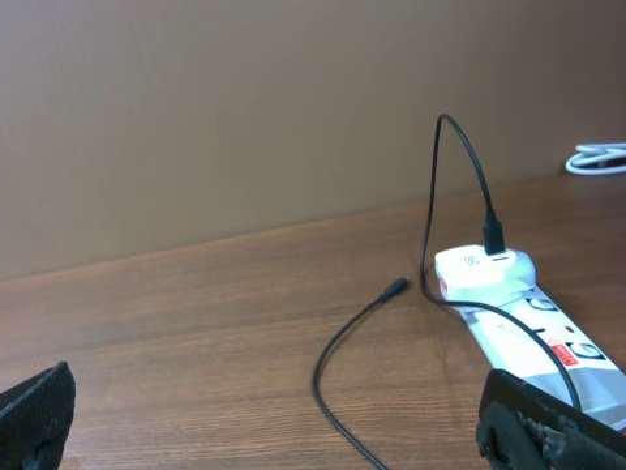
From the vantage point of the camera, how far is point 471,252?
36.5 cm

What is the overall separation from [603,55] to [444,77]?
0.189m

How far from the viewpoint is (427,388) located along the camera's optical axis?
1.056ft

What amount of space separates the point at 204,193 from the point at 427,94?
338 millimetres

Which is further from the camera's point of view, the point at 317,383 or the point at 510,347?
the point at 317,383

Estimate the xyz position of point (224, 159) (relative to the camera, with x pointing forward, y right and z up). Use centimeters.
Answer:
(59.9, -12.7, 10.8)

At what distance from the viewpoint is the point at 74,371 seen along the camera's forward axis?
42.3cm

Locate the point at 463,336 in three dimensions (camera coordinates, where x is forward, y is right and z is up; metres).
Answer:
(0.364, 0.125, -0.084)

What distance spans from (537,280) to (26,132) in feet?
2.216

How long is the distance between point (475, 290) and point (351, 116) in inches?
12.54

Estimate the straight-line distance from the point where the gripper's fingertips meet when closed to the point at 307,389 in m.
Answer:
0.265

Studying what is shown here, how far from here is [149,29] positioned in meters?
0.521

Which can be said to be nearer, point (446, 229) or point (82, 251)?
point (446, 229)

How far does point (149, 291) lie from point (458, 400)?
1.311 feet

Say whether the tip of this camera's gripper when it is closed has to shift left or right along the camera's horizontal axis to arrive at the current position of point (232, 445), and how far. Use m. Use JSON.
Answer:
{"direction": "left", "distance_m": 0.051}

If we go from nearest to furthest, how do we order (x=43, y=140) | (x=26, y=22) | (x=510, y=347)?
(x=510, y=347), (x=26, y=22), (x=43, y=140)

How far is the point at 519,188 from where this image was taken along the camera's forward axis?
0.590m

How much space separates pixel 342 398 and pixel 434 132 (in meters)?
0.394

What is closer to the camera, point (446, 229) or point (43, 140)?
point (446, 229)

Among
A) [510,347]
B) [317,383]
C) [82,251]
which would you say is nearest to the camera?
[510,347]

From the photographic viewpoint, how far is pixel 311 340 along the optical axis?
39.7cm

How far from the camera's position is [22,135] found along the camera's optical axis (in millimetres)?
581

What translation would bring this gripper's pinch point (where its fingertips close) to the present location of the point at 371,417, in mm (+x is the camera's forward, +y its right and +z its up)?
(214, 49, -96)

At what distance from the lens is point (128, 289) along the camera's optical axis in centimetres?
56.4

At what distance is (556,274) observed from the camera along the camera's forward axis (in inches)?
16.19

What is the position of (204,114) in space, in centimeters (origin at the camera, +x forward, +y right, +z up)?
(57.0, -15.0, 16.6)

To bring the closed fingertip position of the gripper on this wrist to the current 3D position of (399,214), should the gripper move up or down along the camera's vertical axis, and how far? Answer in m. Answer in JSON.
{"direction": "up", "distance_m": 0.062}
